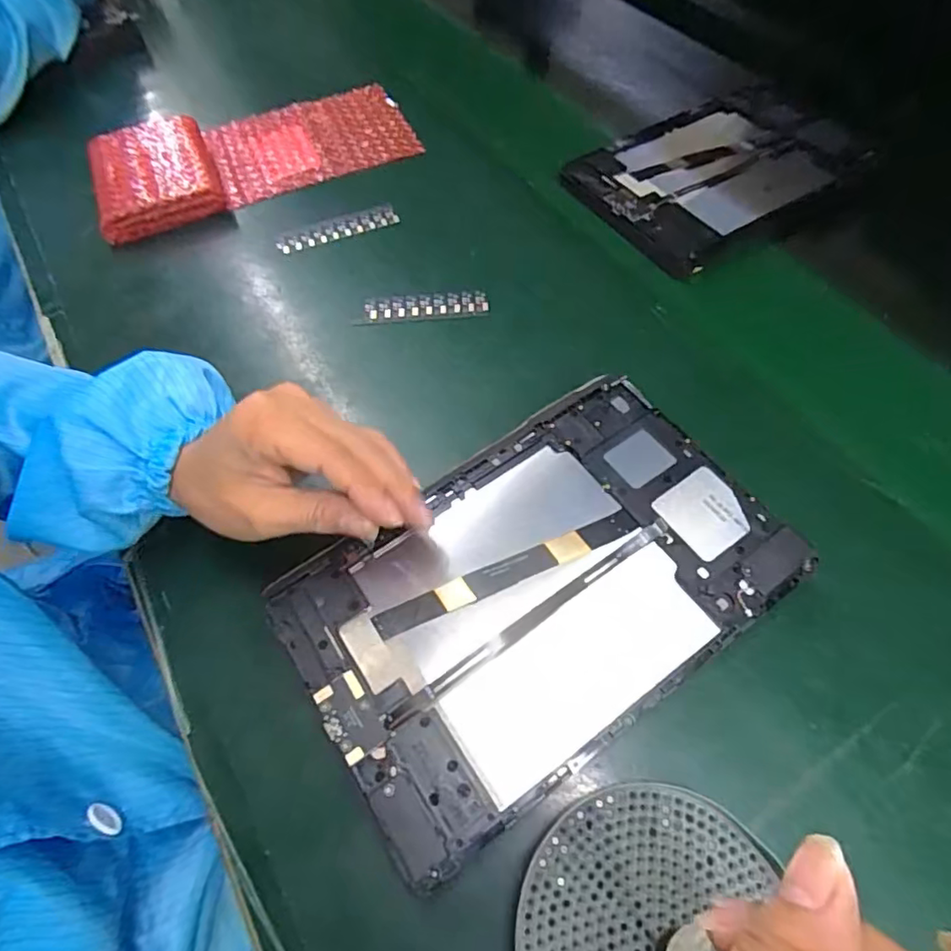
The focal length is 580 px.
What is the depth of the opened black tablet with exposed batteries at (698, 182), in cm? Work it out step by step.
Edge pixels: (561, 182), (874, 152)
Real size ≈ 26.4 cm
Apparent size = √((874 − 561)² + (182 − 152)²) = 314 px
Distance from the camera = focal length × real size ÷ apparent size = 580 × 26.4 ÷ 314 = 48.8 cm
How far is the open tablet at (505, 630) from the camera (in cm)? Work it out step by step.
Edge pixels: (392, 858), (792, 527)
Real size ≈ 26.3 cm
Apparent size = √((792 − 392)² + (858 − 527)²) = 519 px
Distance from the camera = focal length × real size ÷ apparent size = 580 × 26.3 ÷ 519 = 29.4 cm
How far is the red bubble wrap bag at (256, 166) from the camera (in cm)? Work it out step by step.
Edge pixels: (94, 200), (398, 106)
Real size ≈ 28.1 cm
Apparent size = √((398 − 94)² + (200 − 106)²) = 318 px
Distance from the camera = focal length × real size ÷ apparent size = 580 × 28.1 ÷ 318 = 51.3 cm
